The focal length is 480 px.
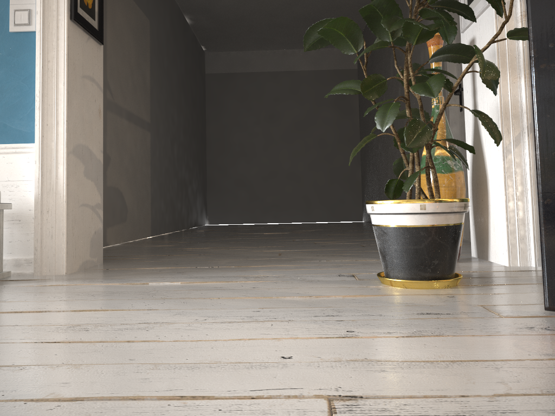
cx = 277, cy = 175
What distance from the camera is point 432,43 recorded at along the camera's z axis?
234 centimetres

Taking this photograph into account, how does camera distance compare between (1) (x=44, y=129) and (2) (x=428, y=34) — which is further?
(1) (x=44, y=129)

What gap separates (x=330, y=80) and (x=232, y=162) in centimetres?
221

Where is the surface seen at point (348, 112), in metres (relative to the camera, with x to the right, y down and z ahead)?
(1.22, -1.07, 8.22)

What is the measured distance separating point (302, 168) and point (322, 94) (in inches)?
51.9

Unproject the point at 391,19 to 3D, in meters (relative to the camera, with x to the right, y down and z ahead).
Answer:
(0.38, -0.53, 1.63)

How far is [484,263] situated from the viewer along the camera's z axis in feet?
7.20

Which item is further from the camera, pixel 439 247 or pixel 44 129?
pixel 44 129

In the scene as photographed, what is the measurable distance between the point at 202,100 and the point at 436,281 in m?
6.86

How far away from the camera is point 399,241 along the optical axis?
1604 millimetres

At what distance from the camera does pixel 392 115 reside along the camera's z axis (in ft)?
5.29

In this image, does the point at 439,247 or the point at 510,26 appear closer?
the point at 439,247

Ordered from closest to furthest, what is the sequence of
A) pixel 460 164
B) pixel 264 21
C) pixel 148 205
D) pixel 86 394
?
pixel 86 394
pixel 460 164
pixel 148 205
pixel 264 21

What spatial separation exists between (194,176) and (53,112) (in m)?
5.04

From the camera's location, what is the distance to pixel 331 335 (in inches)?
40.9

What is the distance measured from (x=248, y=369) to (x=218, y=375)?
0.06 metres

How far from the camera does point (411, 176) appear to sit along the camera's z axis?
1.64m

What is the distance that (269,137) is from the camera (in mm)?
8239

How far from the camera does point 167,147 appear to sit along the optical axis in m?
5.67

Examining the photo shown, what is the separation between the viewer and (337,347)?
95cm

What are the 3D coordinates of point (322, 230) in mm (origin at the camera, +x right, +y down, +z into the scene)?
(509, 629, 5460)

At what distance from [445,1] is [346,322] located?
48.8 inches

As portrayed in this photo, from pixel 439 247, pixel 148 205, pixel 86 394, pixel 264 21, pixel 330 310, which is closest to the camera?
pixel 86 394
